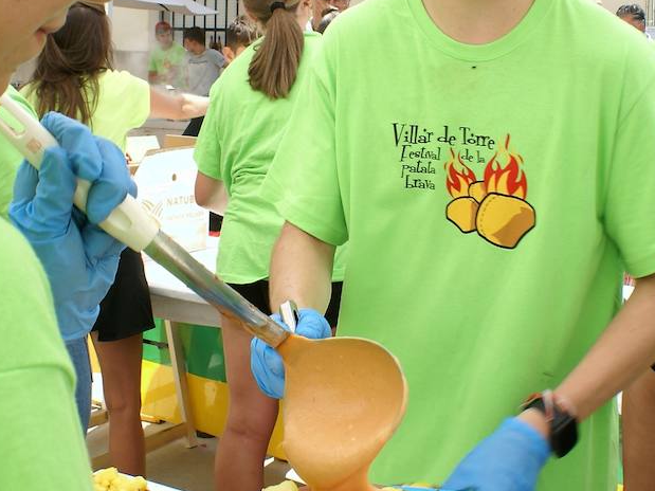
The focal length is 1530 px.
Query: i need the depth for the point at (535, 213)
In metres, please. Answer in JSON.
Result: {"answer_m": 1.39}
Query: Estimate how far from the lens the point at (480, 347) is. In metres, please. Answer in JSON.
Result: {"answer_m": 1.41}
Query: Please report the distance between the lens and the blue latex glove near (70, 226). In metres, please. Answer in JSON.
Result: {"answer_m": 1.24}
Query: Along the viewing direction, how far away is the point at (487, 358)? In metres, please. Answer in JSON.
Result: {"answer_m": 1.40}
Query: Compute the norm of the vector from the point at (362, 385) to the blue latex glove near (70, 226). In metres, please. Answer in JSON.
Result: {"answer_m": 0.28}
